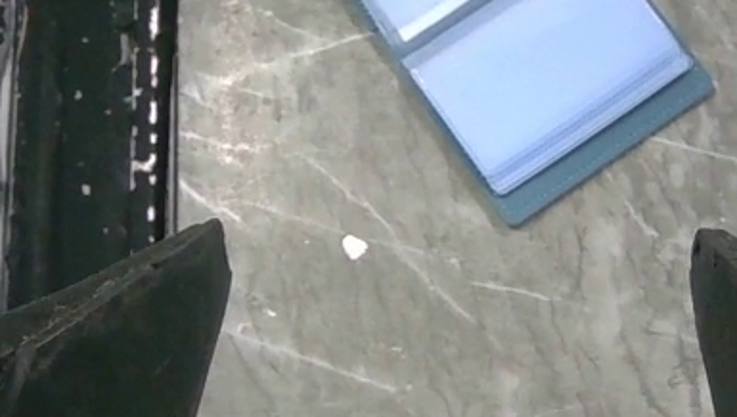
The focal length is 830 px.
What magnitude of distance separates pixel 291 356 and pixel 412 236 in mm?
67

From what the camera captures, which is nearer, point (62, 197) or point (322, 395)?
point (322, 395)

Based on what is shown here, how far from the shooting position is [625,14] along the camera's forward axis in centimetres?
32.5

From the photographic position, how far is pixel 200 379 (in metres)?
0.15

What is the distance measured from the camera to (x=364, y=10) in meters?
0.35

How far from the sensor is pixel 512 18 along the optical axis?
13.09 inches

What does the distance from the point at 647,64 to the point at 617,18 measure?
0.02m

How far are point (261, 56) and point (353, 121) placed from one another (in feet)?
0.16

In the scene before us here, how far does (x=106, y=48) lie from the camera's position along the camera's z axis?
371mm

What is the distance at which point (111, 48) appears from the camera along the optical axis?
370 mm

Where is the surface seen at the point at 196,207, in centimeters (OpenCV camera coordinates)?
(-6.9, -0.1, 35.6)

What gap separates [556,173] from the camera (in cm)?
32.5

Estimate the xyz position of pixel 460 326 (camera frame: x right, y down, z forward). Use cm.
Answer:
(3.7, 4.6, 33.2)

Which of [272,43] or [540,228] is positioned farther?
[272,43]

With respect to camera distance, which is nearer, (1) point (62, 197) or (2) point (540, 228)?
(2) point (540, 228)

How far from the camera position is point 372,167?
0.35 m

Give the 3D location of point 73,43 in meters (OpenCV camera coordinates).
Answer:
(-0.125, -0.072, 0.373)

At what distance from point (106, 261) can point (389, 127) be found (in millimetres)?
127

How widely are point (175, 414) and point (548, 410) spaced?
217 mm

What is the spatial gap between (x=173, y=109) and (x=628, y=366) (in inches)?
8.48

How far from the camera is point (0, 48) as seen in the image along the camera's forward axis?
1.226 feet
